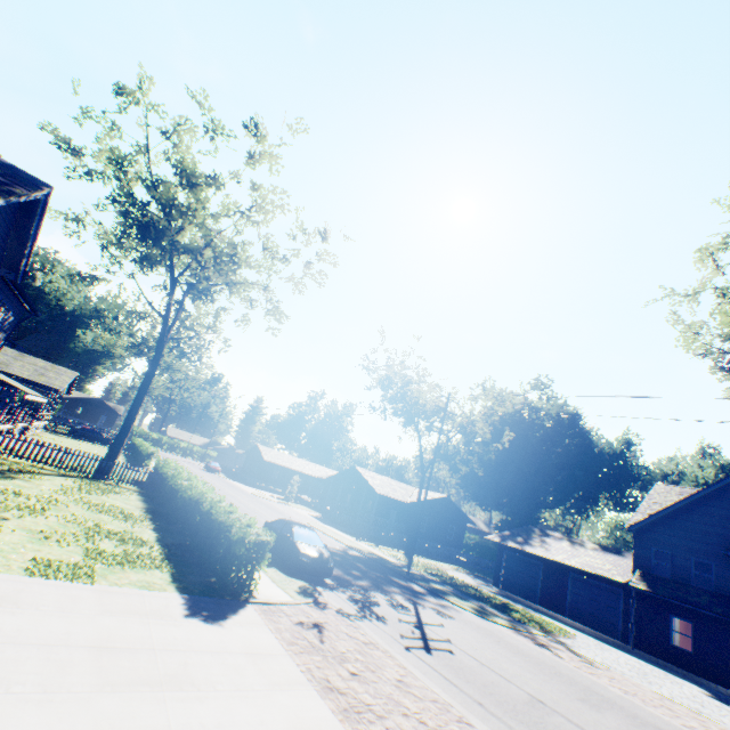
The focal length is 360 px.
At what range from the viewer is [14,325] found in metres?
15.6

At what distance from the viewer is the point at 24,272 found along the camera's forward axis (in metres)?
12.1

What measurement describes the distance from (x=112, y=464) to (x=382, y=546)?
22835mm

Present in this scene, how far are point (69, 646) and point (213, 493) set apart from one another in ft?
39.2

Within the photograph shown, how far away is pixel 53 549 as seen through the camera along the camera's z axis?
975cm

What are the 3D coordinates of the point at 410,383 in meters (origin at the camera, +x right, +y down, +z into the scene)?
(4.41, 1.84, 35.72)

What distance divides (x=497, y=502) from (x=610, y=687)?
45489 millimetres

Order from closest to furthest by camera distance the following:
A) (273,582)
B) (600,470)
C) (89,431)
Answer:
(273,582) < (89,431) < (600,470)

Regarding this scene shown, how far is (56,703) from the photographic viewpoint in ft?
15.9

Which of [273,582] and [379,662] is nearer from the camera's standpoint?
[379,662]

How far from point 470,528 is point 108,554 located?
7797 centimetres

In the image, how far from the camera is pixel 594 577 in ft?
84.4

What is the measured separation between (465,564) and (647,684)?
25.4 metres

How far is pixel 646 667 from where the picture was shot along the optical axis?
18.2m

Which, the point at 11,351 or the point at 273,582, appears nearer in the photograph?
the point at 273,582

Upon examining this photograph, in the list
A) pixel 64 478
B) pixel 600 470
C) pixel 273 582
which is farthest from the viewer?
pixel 600 470

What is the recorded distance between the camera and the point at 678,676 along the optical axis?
725 inches

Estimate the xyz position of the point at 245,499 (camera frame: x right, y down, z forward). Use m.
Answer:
(-12.00, 13.49, 36.75)

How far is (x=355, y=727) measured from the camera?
6316 mm

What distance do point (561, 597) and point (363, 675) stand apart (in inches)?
1012

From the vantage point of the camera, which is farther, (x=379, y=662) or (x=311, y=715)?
(x=379, y=662)

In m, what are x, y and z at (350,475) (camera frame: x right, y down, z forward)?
(-1.76, 13.59, 45.06)

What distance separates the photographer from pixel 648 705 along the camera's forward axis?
12328mm
